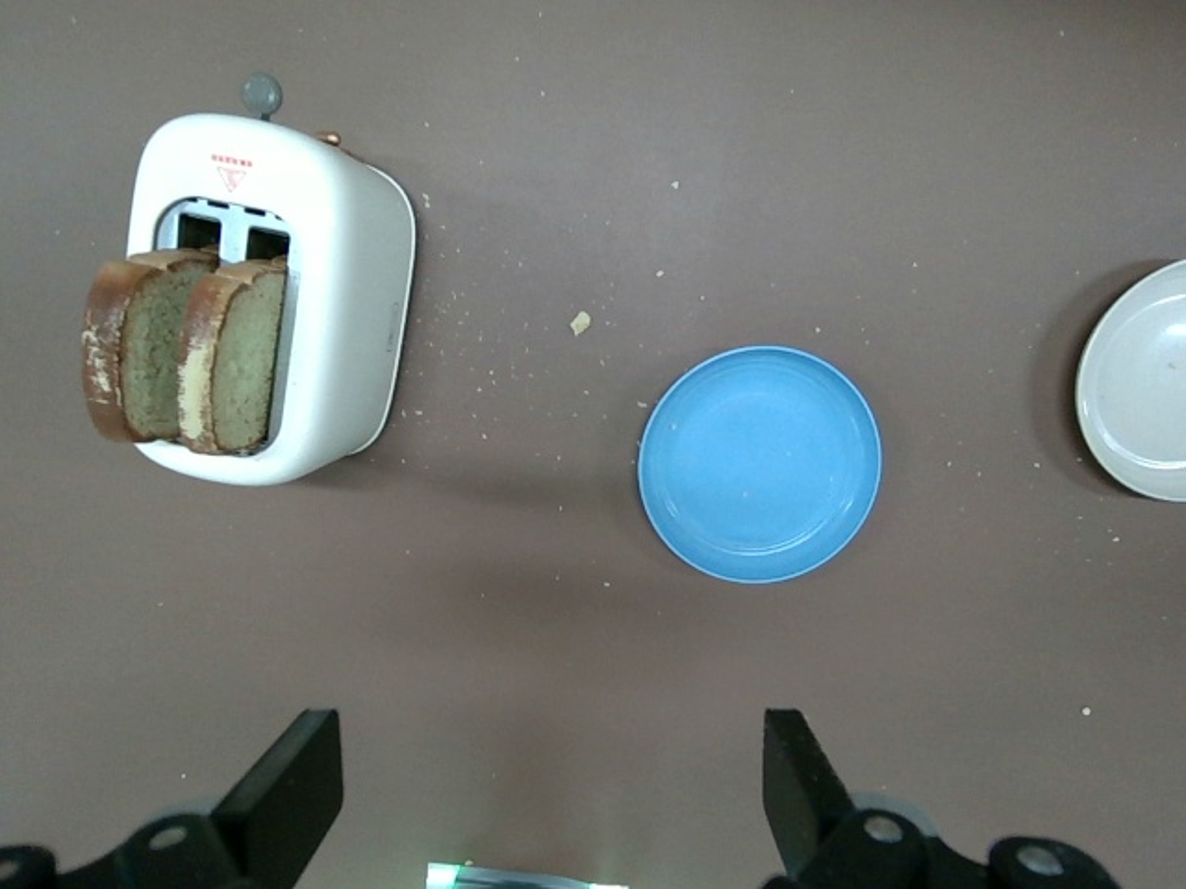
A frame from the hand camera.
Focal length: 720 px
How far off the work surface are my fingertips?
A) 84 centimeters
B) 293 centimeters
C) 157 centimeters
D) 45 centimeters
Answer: D) 45 centimeters
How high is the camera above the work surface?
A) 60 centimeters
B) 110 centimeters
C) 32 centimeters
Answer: A) 60 centimeters
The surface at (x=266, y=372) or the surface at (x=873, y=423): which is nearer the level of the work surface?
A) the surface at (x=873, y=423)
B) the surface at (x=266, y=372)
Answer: A) the surface at (x=873, y=423)
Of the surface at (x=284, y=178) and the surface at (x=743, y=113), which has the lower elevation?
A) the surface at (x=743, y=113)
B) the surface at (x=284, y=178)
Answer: A) the surface at (x=743, y=113)
